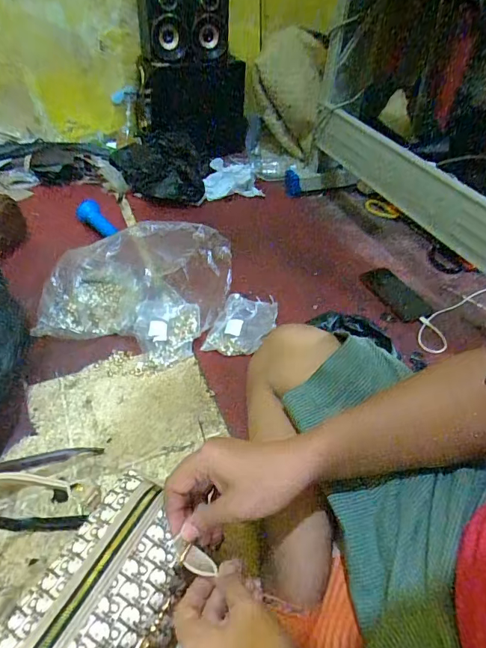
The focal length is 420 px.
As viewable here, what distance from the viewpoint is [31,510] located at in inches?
21.49

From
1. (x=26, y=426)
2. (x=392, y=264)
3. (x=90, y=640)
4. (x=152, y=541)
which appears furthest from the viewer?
(x=392, y=264)

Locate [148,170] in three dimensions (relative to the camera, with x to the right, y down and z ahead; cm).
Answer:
(-27.4, -44.3, 121.4)

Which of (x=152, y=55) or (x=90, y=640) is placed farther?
(x=152, y=55)

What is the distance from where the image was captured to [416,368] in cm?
79.1

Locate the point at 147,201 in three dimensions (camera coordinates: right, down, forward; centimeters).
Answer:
(-28.4, -36.4, 124.5)

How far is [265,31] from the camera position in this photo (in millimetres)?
796

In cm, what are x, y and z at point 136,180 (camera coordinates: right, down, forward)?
(-31.3, -42.0, 122.8)

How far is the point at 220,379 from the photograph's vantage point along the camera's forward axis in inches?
28.46

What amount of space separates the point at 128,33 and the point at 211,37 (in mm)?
512

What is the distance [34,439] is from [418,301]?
857mm

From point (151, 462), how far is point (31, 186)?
1027 mm

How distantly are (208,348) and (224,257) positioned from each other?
7.68 inches

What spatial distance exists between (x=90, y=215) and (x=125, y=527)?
33.58 inches

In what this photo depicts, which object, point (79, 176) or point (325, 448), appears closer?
point (325, 448)

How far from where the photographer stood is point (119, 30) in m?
1.50

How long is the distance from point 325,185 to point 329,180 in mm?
19

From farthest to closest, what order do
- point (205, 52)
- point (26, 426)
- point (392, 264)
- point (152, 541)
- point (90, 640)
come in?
point (205, 52) → point (392, 264) → point (26, 426) → point (152, 541) → point (90, 640)

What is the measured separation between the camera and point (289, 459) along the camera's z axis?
36.9cm

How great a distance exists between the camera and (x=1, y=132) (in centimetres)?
134.2

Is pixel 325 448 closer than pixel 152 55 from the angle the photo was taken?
Yes

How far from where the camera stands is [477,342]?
2.743 ft

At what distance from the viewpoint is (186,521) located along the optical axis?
373 millimetres
